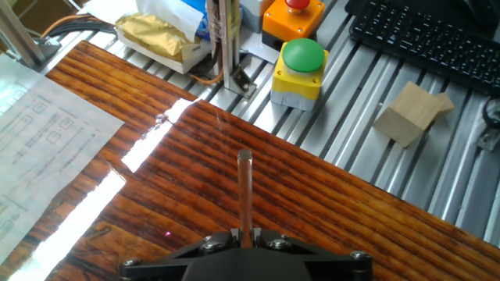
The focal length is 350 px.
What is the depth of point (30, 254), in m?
0.438
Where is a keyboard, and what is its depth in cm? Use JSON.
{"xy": [403, 31], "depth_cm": 61.6}
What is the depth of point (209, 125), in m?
0.535
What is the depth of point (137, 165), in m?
0.501
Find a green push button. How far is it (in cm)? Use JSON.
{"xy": [302, 51], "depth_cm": 49.7}
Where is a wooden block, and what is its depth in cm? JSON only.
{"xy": [408, 115], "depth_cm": 49.2}
